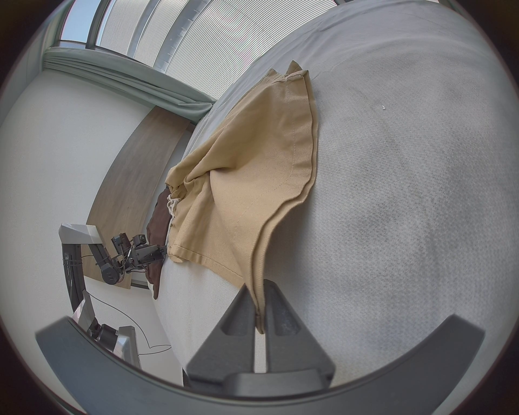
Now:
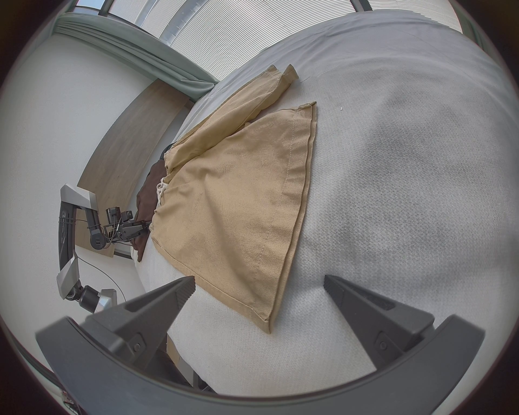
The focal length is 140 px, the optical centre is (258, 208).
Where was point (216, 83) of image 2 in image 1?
[214, 102]
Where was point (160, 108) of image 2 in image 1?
[163, 134]
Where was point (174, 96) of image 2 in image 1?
[175, 121]
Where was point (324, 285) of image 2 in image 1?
moved
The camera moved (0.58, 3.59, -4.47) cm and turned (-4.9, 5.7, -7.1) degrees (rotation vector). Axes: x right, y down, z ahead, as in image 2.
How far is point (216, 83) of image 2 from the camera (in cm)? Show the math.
In image 1: (214, 102)
Lens distortion: too large to triangulate
Depth ≈ 94.0 cm
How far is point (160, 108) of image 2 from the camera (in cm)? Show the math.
In image 1: (163, 134)
Lens distortion: too large to triangulate
Depth ≈ 88.4 cm
